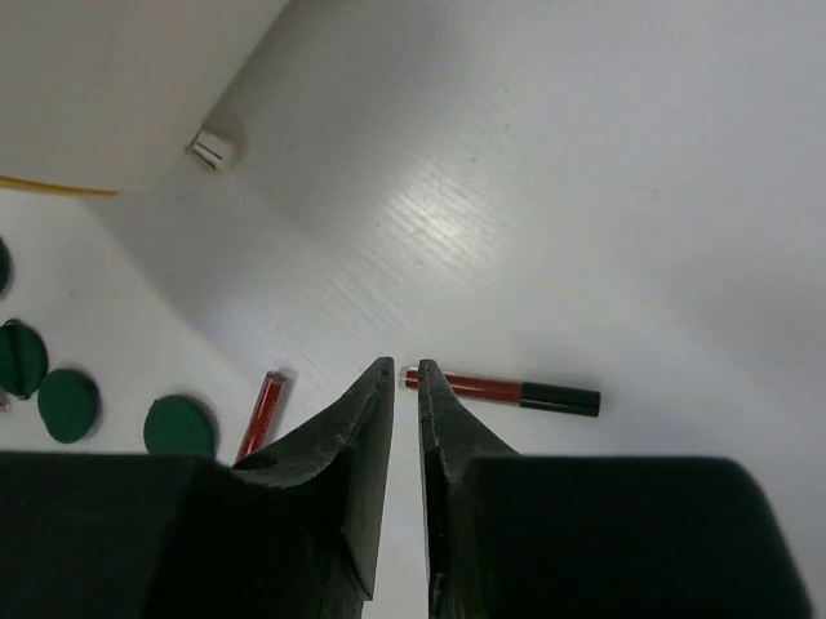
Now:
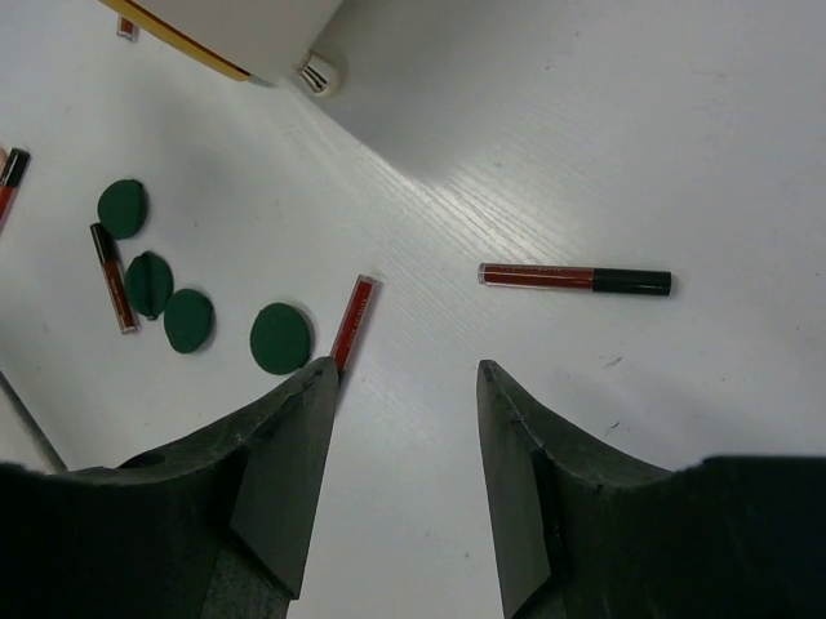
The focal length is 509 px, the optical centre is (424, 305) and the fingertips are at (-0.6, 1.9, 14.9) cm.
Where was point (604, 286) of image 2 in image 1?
[532, 404]
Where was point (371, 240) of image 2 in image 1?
[279, 331]
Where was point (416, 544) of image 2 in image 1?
out of view
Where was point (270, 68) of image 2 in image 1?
[143, 176]
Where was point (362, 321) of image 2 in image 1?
[271, 424]
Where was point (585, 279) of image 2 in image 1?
[512, 393]
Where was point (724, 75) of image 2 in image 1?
[659, 192]
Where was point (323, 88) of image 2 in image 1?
[217, 166]
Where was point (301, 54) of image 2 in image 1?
[186, 140]
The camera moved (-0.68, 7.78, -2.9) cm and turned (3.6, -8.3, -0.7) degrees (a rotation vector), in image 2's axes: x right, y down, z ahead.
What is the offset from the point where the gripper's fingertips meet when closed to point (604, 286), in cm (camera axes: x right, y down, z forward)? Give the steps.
Match in image 1: (532, 404)
Lens distortion: small
Without the rotation = (532, 404) rotated by (-3.6, 8.3, 0.7) degrees = (613, 445)
Shift in y = 445 - 286 = 159 px
Pixels from centre = 445 - 305 = 140 px
Depth = (focal length × move down - pixels from centre × move ahead) / shift = (509 × 7.78 - 140 × (-2.9)) / 159 = (3960.02 - (-406)) / 159 = 4366.02 / 159 = 27.5 cm
Right of the camera = (x - centre x) × depth / focal length = (604 - 424) × 27.5 / 509 = 9.7 cm
Down from the camera = (y - centre y) × depth / focal length = (286 - 305) × 27.5 / 509 = -1.0 cm
Offset = (right, down, depth) - fingertips = (9.7, -1.0, 27.5) - (-0.6, 1.9, 14.9) = (10.3, -2.9, 12.6) cm
Between the fingers? no
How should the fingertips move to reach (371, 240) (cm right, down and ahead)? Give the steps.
Match in image 1: (279, 331)
Lens distortion: small
Without the rotation = (279, 331) rotated by (-3.6, 8.3, 0.7) degrees = (355, 361)
Shift in y = 361 - 240 = 121 px
Pixels from centre = 361 - 305 = 56 px
Depth = (focal length × move down - pixels from centre × move ahead) / shift = (509 × 7.78 - 56 × (-2.9)) / 121 = (3960.02 - (-162.4)) / 121 = 4122.42 / 121 = 34.1 cm
Right of the camera = (x - centre x) × depth / focal length = (371 - 424) × 34.1 / 509 = -3.6 cm
Down from the camera = (y - centre y) × depth / focal length = (240 - 305) × 34.1 / 509 = -4.4 cm
Offset = (right, down, depth) - fingertips = (-3.6, -4.4, 34.1) - (-0.6, 1.9, 14.9) = (-3.0, -6.3, 19.2) cm
Between the fingers? no
